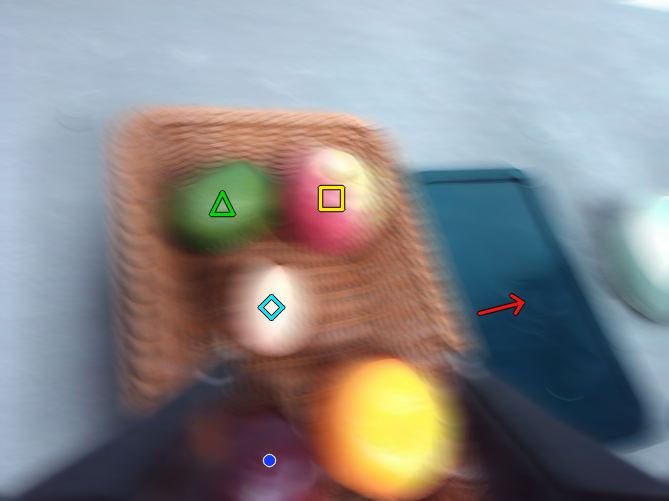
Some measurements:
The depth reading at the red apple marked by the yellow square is 312 millimeters.
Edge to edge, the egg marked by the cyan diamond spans 43 millimeters.
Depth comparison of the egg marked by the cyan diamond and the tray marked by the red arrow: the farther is the tray.
